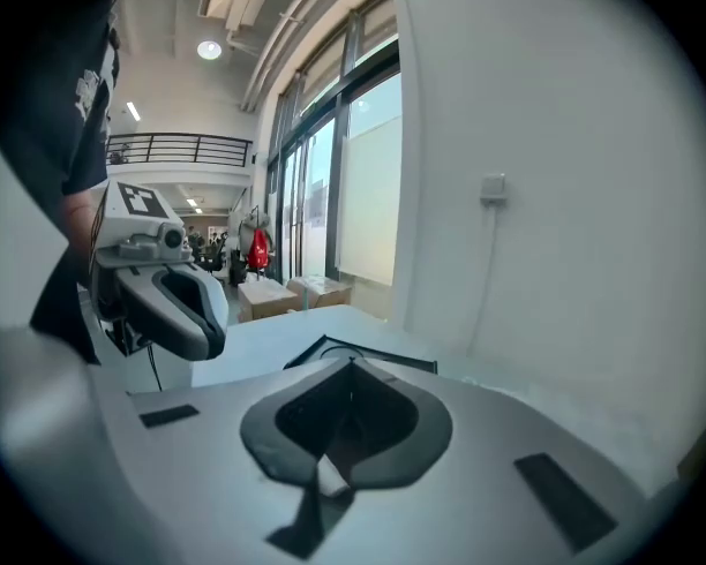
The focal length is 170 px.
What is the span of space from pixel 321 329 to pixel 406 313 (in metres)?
0.370

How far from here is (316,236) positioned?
6.098 feet

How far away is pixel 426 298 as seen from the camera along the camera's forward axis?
26.17 inches

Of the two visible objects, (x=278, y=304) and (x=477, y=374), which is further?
(x=278, y=304)

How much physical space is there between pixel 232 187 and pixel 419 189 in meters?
5.125

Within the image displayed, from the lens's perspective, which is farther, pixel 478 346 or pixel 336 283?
pixel 336 283

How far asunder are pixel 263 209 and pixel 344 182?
2.565 meters

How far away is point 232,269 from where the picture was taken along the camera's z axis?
2985 mm

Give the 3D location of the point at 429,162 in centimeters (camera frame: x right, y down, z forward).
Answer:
(29.9, -46.8, 56.0)

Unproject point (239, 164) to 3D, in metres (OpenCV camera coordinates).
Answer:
(-2.712, -2.787, 3.202)

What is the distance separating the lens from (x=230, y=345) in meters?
0.412

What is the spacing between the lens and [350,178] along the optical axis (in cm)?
137.9

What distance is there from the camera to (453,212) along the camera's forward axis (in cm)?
53.7

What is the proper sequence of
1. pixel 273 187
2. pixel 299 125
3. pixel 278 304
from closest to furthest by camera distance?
pixel 278 304, pixel 299 125, pixel 273 187

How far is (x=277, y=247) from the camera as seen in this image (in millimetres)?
2772

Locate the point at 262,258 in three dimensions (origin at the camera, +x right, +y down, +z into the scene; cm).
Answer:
(-140.6, -36.1, 251.1)

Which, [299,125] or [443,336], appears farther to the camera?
[299,125]

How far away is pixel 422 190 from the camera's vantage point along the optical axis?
60.7 cm

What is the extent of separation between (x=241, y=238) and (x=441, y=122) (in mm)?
2903

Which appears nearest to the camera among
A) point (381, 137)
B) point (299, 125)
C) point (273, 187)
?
point (381, 137)

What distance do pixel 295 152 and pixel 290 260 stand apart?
5.015 feet

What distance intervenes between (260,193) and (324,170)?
225.1 centimetres

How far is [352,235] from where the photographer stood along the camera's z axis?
145.4 cm
